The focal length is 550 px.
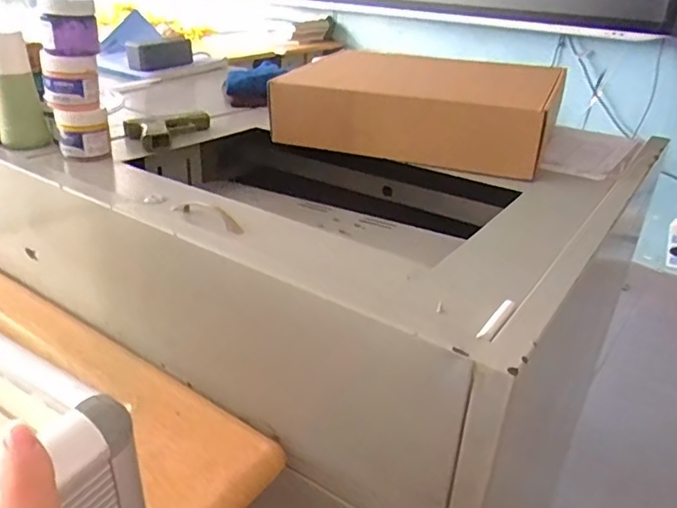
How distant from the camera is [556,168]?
0.67 metres

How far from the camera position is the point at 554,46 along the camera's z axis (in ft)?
5.80

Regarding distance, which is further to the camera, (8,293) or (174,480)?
(8,293)

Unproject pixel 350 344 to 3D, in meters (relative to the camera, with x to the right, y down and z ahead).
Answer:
(0.009, 0.063, 0.383)

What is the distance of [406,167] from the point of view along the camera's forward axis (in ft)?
2.31

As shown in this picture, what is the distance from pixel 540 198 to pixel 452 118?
0.13 meters

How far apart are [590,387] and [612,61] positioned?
3.167 feet

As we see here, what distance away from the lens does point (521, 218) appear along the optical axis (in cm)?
56.0

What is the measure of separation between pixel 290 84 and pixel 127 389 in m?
0.41

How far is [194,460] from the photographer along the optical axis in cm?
43.3

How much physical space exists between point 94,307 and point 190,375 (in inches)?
5.99

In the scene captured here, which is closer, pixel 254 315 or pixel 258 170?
pixel 254 315

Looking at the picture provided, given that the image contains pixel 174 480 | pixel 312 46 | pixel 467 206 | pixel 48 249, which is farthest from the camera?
pixel 312 46

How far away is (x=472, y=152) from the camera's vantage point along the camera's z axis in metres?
0.64

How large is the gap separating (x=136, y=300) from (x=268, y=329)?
0.566 feet

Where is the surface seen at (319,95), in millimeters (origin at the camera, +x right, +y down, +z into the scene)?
(-24, -195, 676)

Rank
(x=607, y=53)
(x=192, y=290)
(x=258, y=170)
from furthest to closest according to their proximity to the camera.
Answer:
(x=607, y=53)
(x=258, y=170)
(x=192, y=290)

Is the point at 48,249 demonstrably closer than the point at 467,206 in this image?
Yes

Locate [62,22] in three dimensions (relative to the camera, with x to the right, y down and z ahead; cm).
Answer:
(-27.7, -23.3, 55.2)

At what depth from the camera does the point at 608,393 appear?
145.9cm

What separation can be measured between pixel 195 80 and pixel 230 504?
0.93 meters

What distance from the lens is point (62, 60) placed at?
575mm

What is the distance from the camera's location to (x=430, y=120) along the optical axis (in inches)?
24.82
